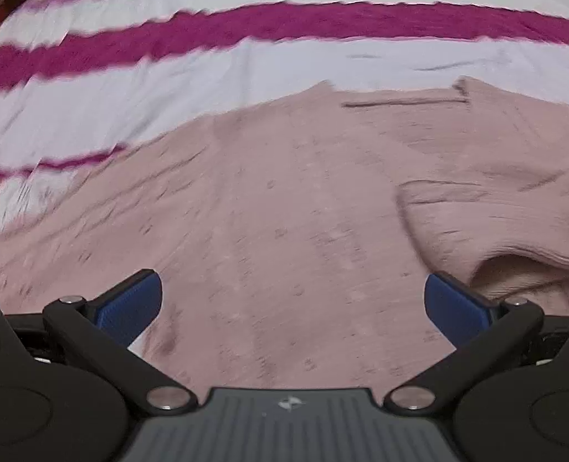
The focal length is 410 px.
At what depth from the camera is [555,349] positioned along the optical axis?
8.0 cm

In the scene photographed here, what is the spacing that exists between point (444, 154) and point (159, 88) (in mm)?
316

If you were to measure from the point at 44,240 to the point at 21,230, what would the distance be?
0.039 metres

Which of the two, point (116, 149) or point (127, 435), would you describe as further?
point (116, 149)

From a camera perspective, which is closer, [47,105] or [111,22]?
[47,105]

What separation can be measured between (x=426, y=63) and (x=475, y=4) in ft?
1.221

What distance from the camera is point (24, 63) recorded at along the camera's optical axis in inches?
21.54

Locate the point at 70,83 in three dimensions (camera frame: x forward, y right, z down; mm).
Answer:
(474, -288, -188)

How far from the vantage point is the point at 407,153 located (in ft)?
1.110

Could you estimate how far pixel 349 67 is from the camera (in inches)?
17.89

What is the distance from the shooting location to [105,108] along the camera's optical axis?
16.53 inches

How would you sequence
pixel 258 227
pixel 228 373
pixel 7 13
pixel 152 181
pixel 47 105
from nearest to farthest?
pixel 228 373 → pixel 258 227 → pixel 152 181 → pixel 47 105 → pixel 7 13

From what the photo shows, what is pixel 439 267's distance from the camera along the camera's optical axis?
0.255 m

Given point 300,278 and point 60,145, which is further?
point 60,145

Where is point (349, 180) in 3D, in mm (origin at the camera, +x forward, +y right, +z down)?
(321, 51, -39)

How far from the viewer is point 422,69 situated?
44.7 centimetres

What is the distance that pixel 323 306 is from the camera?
250mm

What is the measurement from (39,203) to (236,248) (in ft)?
0.633

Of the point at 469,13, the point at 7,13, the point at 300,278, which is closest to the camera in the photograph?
the point at 300,278

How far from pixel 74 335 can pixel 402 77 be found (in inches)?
17.54

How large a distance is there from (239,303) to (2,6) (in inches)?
81.32

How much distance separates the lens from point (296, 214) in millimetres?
300

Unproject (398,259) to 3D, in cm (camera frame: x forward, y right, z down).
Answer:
(26.8, 7.5, 2.0)
